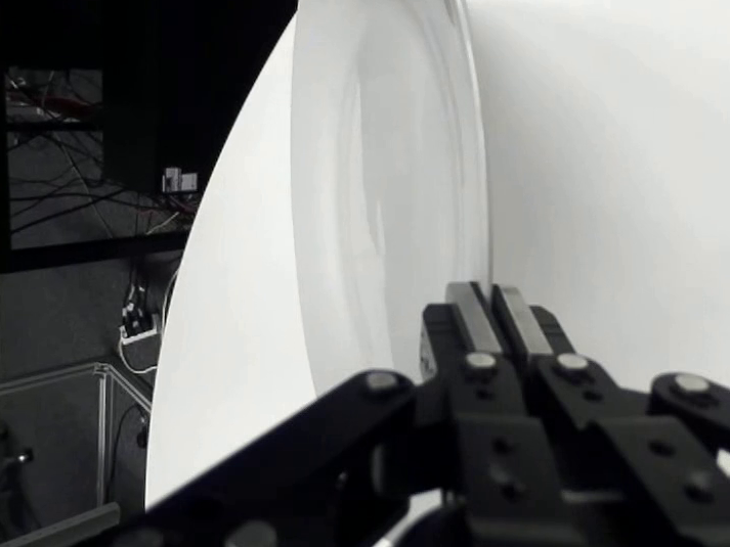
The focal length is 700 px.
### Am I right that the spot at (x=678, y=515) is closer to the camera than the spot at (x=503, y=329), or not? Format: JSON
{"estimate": true}

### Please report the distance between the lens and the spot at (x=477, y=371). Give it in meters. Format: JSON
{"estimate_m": 0.122}

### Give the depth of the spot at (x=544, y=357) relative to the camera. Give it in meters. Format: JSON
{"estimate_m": 0.134}

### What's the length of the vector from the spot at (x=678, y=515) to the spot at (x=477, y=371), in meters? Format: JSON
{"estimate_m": 0.042}

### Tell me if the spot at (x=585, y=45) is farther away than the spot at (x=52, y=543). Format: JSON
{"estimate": false}

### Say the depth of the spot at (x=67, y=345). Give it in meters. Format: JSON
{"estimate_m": 2.719}

